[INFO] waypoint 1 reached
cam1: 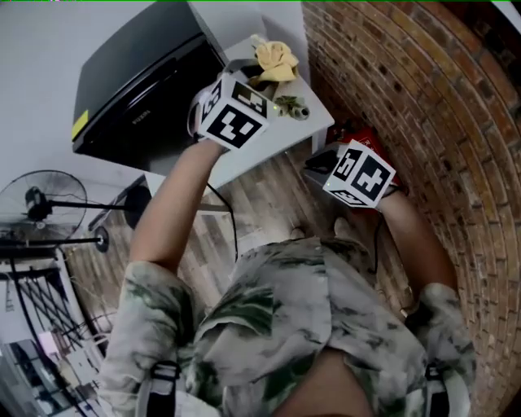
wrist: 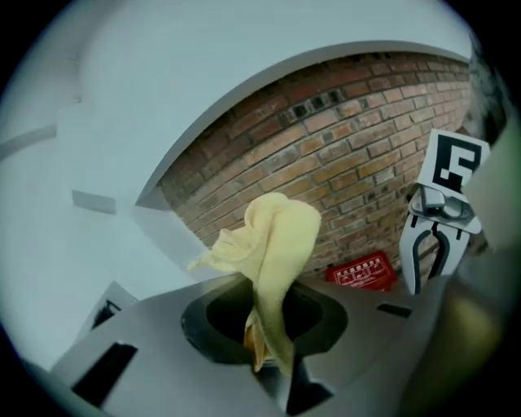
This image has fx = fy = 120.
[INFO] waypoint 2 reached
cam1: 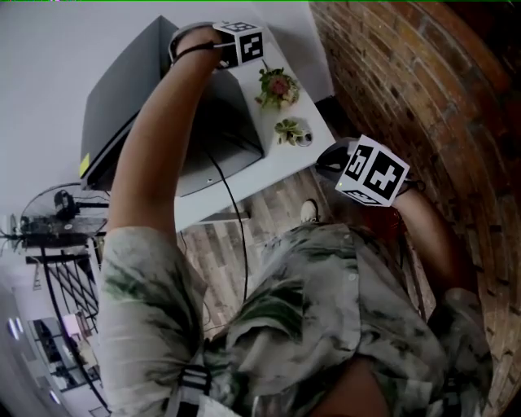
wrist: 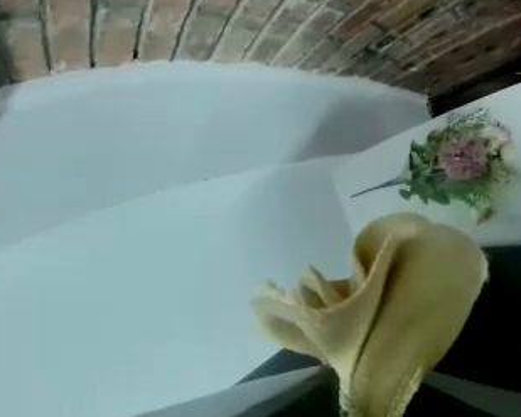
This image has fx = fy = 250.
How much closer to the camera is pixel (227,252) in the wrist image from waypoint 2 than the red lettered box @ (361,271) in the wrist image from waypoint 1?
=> 10.5cm
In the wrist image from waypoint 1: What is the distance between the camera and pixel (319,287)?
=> roughly 6.4cm
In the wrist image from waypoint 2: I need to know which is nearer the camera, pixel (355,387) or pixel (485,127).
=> pixel (355,387)
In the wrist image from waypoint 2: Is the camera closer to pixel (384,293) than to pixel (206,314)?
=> yes
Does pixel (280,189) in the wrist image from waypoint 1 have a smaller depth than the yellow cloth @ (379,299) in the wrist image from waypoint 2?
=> no
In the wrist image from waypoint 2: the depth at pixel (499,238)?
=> roughly 27.8cm
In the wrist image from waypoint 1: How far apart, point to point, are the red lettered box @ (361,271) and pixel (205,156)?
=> roughly 95.9cm
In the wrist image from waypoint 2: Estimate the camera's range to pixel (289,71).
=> roughly 51.1cm
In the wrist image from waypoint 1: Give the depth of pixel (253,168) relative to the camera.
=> roughly 43.9cm
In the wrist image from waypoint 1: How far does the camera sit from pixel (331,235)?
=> roughly 53.8cm
